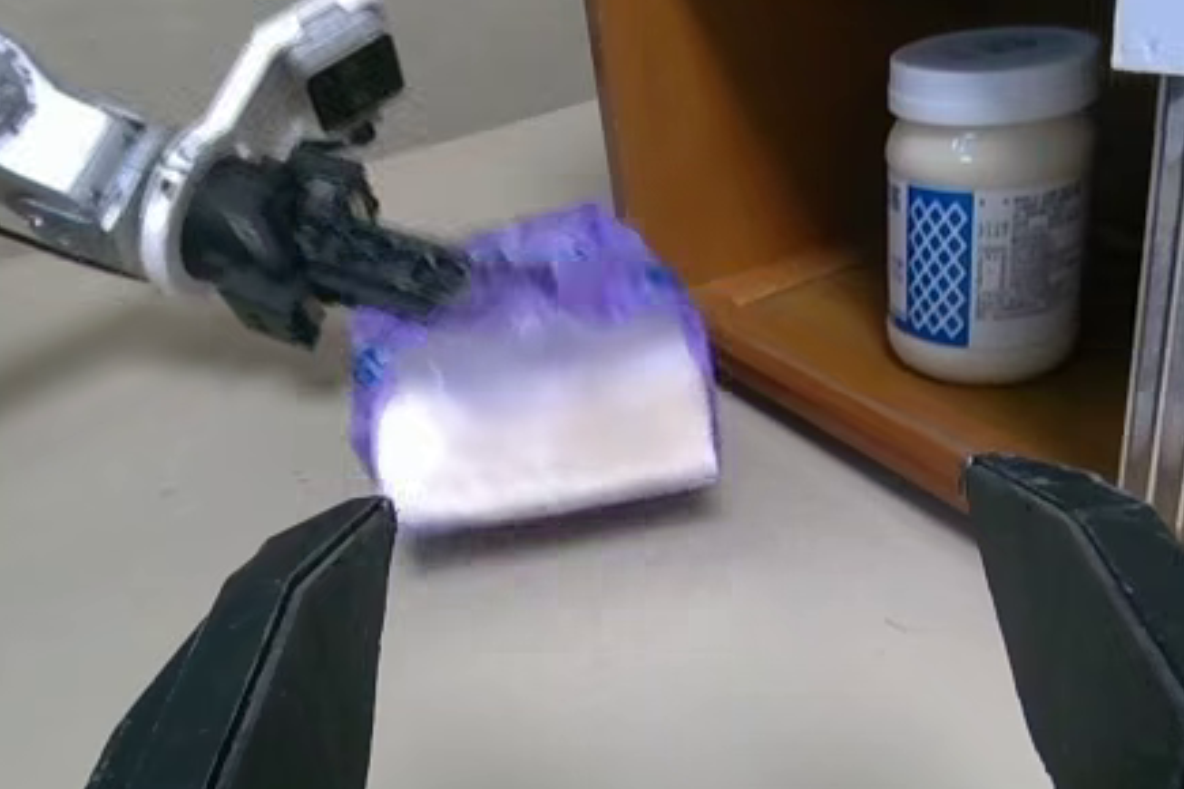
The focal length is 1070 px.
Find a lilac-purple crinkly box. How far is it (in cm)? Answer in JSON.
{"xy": [553, 393], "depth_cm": 26.6}
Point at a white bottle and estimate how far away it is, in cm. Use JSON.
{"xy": [989, 137], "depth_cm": 25.6}
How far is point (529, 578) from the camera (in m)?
0.267
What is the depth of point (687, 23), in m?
0.337
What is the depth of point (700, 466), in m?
0.272
